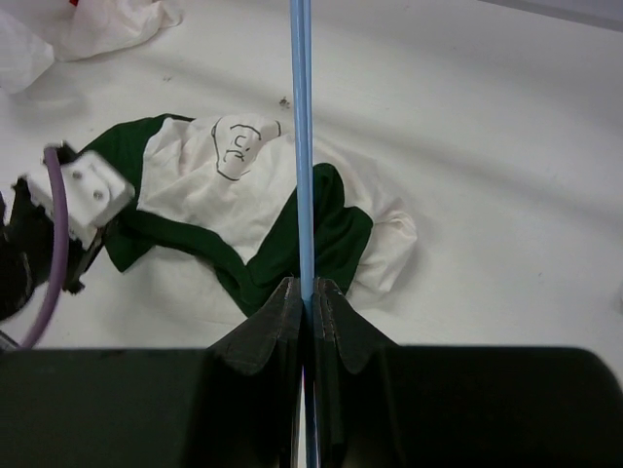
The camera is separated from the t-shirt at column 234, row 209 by 418 mm.
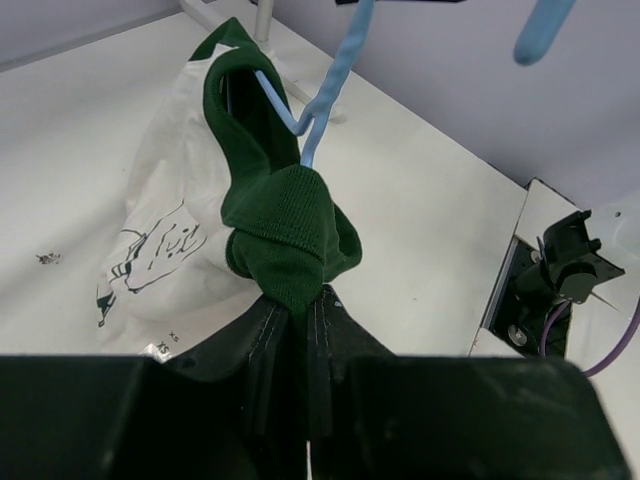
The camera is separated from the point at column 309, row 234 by 122 mm.
